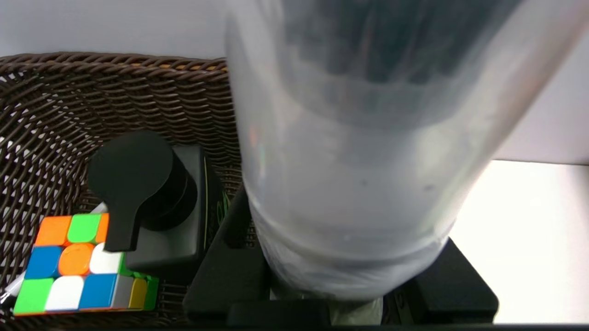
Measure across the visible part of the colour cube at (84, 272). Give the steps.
Real size ≈ 5.7 cm
Opposite edges: (82, 214), (86, 311)
Size in pixels = √((86 − 82)² + (311 − 214)²) = 97 px
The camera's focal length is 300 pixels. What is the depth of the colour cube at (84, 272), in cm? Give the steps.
Distance from the camera = focal length × real size / size in pixels = 300 × 5.7 / 97 = 17.6 cm
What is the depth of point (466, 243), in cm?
24.2
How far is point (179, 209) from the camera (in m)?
0.13
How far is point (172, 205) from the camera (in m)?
0.12
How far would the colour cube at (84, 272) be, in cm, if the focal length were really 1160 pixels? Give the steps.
Distance from the camera = focal length × real size / size in pixels = 1160 × 5.7 / 97 = 68.2 cm
